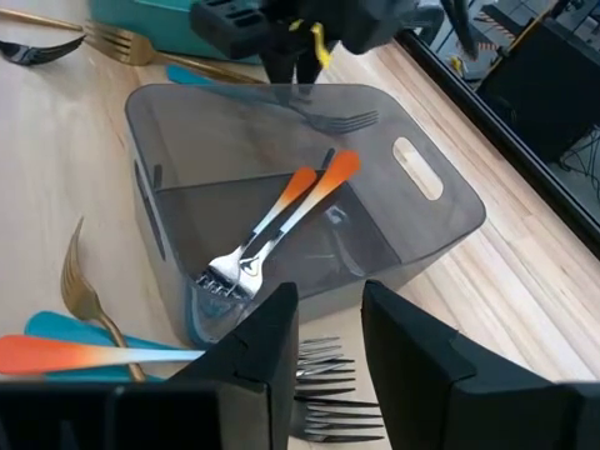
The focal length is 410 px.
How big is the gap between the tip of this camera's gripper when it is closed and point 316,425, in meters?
0.145

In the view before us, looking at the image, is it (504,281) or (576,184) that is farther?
(576,184)

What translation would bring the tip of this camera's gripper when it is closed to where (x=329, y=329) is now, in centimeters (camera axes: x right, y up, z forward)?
(1.0, -4.9, 15.5)

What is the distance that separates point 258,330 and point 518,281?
0.348 meters

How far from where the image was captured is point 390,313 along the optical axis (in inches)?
3.38

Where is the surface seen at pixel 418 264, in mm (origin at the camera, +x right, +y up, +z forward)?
(72, -24, 249)

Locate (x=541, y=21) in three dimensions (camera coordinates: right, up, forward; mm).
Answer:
(1235, 1037, 2079)

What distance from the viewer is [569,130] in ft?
7.165

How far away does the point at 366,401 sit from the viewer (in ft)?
0.790

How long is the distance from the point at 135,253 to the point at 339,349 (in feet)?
0.461

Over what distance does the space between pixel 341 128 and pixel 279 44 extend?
3.15 inches

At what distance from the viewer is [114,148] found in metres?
0.296

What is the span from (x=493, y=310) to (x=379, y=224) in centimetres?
11.3

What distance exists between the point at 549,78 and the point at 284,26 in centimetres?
234.5

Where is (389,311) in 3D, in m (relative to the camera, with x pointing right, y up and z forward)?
(0.019, -0.018, 0.087)

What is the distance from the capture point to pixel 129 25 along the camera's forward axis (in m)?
0.347

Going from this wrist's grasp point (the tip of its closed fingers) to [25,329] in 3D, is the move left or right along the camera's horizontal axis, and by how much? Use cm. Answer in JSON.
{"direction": "left", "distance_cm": 14.7}

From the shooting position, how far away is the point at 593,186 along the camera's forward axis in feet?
8.131

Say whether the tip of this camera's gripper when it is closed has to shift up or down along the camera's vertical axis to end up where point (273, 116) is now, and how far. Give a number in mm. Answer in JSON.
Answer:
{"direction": "up", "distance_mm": 97}

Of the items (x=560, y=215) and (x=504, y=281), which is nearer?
(x=504, y=281)

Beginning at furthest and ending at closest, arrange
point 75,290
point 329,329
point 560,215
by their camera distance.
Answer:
point 560,215 > point 329,329 > point 75,290

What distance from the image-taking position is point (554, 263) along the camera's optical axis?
1.293 ft

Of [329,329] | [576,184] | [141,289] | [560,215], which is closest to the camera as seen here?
[141,289]

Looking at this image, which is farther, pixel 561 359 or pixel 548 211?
pixel 548 211

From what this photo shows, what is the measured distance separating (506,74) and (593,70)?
39.7 cm

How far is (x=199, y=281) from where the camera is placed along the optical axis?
9.86 inches

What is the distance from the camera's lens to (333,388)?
9.37 inches
